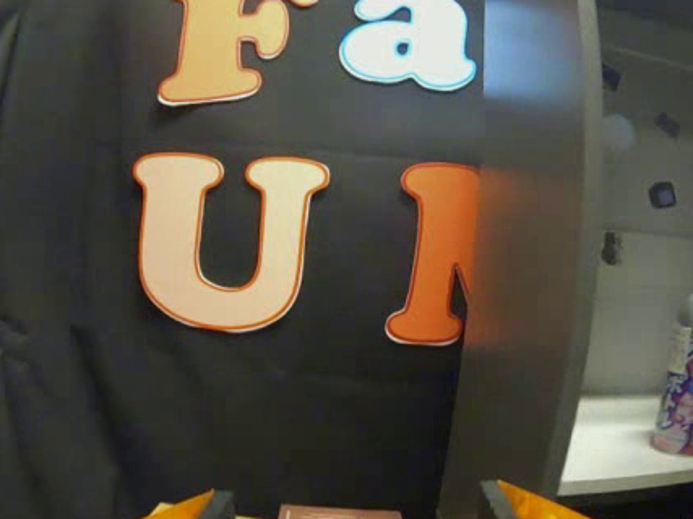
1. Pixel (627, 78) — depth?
629 millimetres
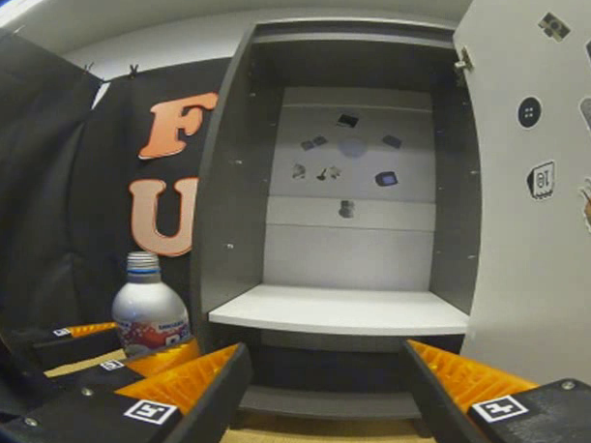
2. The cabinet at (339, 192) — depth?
657 millimetres
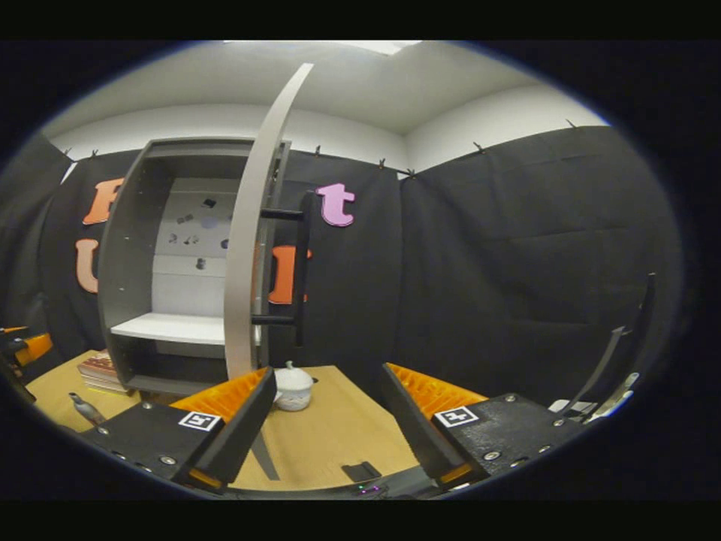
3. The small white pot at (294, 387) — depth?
553 millimetres
